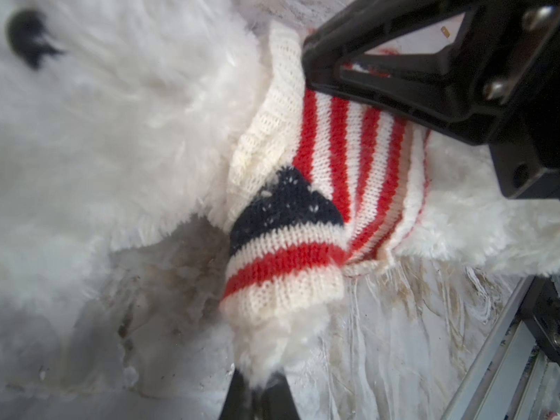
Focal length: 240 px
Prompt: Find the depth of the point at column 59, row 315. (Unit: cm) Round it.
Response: ~10 centimeters

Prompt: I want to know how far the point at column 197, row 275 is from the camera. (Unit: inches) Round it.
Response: ~5 inches

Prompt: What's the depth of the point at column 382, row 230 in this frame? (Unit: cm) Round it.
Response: ~11 centimeters

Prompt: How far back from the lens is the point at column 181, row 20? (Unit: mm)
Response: ~75 millimeters

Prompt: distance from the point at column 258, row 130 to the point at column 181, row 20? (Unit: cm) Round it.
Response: ~4 centimeters

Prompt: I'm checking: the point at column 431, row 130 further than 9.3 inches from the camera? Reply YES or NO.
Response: NO

